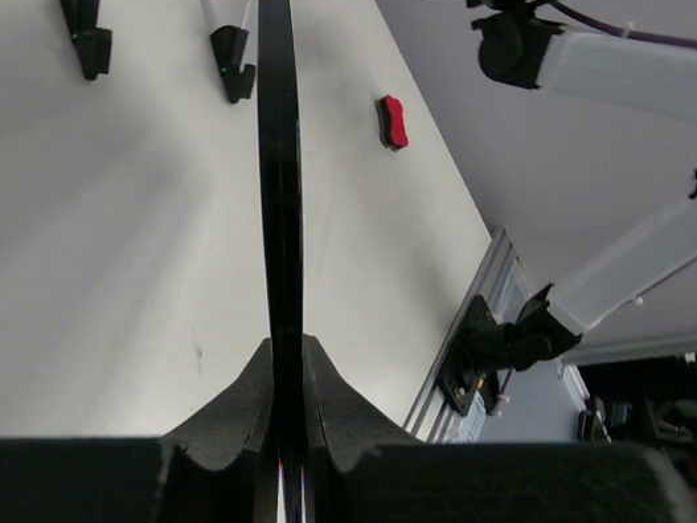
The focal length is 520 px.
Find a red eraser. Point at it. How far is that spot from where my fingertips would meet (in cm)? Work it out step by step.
Where the fingertips would meet: at (290, 346), depth: about 14.9 cm
Red eraser: at (389, 106), depth: about 69.5 cm
Ahead = object depth - fingertip depth = 69.5 - 14.9 = 54.6 cm
Right of the fingertips: about 12.7 cm
Down from the fingertips: about -25.8 cm
Straight-line distance = sqrt(ahead^2 + right^2 + down^2) = sqrt(54.6^2 + 12.7^2 + (-25.8)^2) = 61.7 cm
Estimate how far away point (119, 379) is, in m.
0.362
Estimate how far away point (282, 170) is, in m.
0.081
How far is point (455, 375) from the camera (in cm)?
68.2
